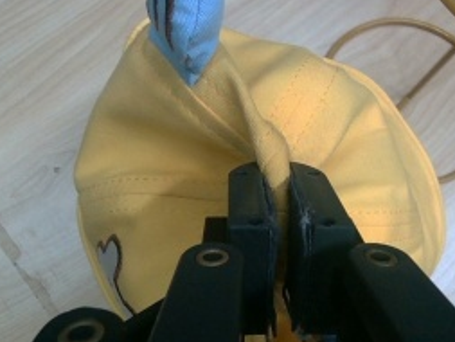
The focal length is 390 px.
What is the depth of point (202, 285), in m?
0.066
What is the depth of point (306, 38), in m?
0.358
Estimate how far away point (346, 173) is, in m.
0.133
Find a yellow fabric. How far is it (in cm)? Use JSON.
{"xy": [281, 107], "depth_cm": 14.0}
